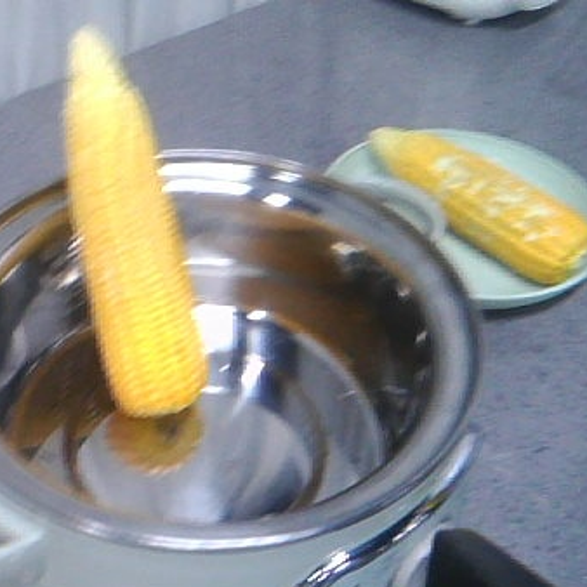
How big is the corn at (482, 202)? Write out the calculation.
Physical size ~ 17.7 cm
Edge pixels: (371, 136), (582, 263)
Size in the image = sqrt((582 - 371)**2 + (263 - 136)**2) = 246 px
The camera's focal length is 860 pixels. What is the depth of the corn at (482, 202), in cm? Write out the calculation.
Distance from the camera = focal length * physical size / size in the image = 860 * 17.7 / 246 = 61.9 cm
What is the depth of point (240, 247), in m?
0.453
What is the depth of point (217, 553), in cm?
29.4
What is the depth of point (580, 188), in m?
0.632
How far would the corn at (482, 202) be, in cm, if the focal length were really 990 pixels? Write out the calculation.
Distance from the camera = focal length * physical size / size in the image = 990 * 17.7 / 246 = 71.2 cm
